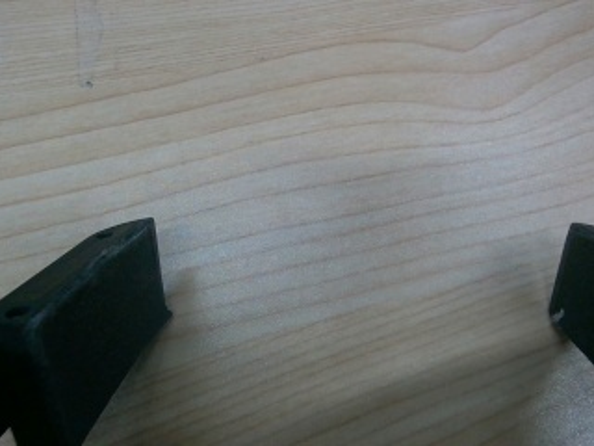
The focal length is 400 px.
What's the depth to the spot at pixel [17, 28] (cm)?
14.0 cm
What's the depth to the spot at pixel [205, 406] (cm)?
8.8 cm
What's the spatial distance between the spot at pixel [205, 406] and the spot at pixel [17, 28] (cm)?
13.8 cm
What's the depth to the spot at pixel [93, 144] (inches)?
4.7 in
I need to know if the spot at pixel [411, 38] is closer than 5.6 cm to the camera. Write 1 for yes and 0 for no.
0
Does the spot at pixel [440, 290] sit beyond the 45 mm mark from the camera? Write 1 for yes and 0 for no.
1
